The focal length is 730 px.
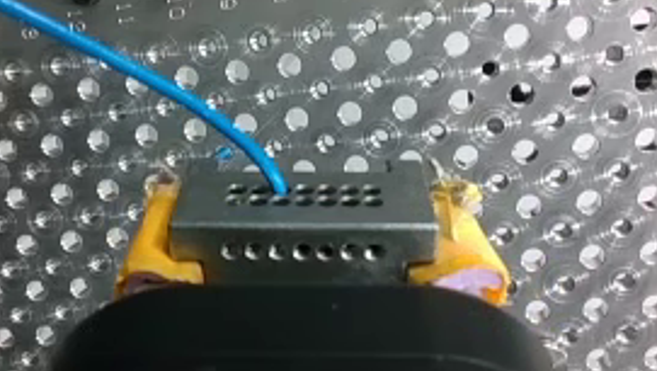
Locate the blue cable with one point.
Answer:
[35, 15]

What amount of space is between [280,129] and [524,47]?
0.092 metres

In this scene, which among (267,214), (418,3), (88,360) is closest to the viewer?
(88,360)

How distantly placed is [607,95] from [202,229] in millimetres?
185

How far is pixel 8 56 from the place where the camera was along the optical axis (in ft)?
0.930

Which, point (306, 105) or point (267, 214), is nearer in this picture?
point (267, 214)

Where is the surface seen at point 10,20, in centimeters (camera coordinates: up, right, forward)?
(6.5, -12.5, 28.4)

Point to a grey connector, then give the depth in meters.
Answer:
[301,231], 0.114 meters

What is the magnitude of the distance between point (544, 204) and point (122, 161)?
16.2 cm

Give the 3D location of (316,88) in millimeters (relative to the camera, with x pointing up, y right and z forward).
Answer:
(36, -4, 269)

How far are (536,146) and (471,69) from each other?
36 millimetres

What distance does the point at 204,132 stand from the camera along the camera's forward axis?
278 millimetres

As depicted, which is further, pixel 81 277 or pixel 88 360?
pixel 81 277

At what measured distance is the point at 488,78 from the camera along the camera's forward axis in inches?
10.17

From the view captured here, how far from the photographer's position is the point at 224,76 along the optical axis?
0.891 ft

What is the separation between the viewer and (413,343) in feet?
0.268

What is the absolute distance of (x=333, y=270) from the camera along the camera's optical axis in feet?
0.384

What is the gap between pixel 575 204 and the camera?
26.6cm

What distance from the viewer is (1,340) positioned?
31.5 cm
